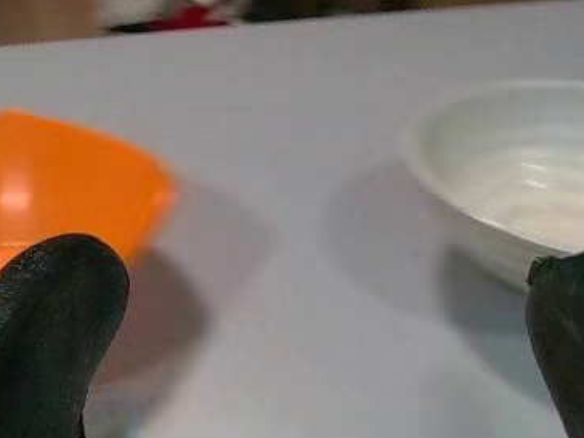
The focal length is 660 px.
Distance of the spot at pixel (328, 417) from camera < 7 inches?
No

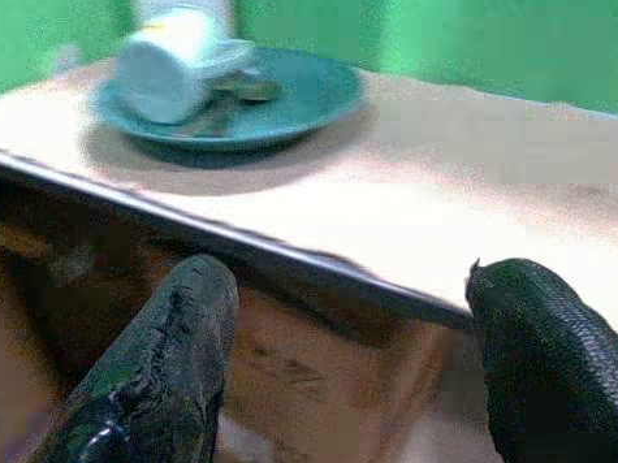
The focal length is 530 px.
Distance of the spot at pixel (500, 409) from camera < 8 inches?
Yes

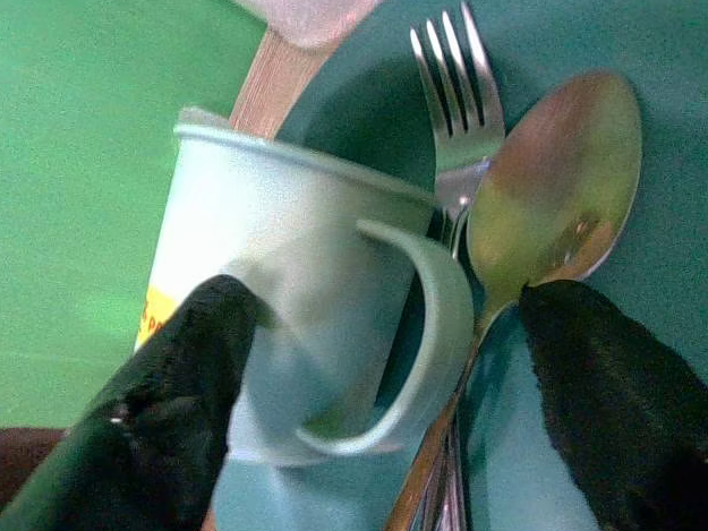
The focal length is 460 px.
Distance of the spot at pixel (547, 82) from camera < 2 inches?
No

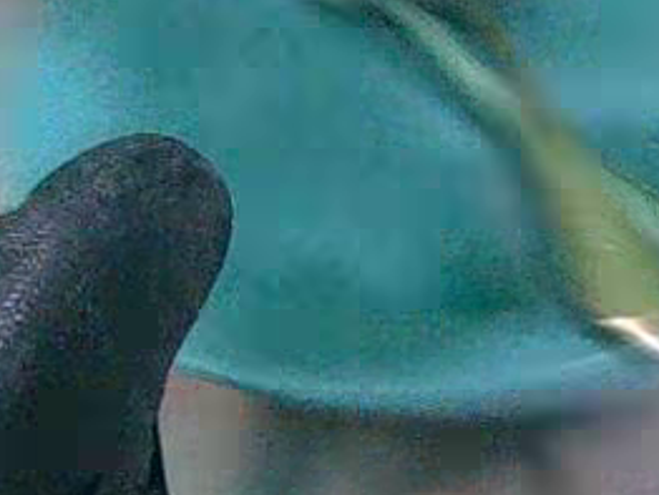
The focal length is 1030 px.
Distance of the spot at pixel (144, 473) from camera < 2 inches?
No

